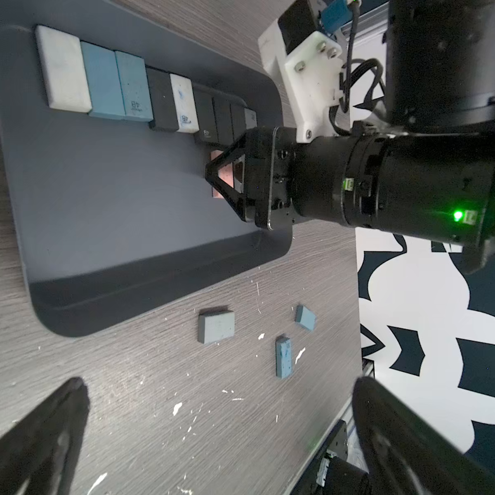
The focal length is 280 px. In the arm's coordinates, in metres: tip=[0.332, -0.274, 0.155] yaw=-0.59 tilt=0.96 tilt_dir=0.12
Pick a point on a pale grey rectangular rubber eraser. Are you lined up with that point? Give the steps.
Pale grey rectangular rubber eraser: pixel (217, 324)
Going straight down, the gripper lands at: (66, 332)
Error right in the image ≈ 0.141 m
Error up in the image ≈ -0.014 m (measured parallel to the ground, though from here the point appears above the landing spot)
Image right, in the arm's axes = (cos(yaw), sin(yaw)) = (cos(-0.59), sin(-0.59)) = (0.831, -0.556)
Image up, in the arm's axes = (-sin(yaw), cos(yaw)) = (0.556, 0.831)
Move = error right · image right + error up · image up = 0.141 · (0.831, -0.556) + (-0.014) · (0.556, 0.831) = (0.109, -0.090) m
Target = tip + move = (0.332, -0.274) + (0.109, -0.090) = (0.441, -0.364) m
Length of the move = √(0.109² + (-0.090)²) = 0.141 m
Lined up (within 0.02 m)? 0.141 ≥ 0.02, so no
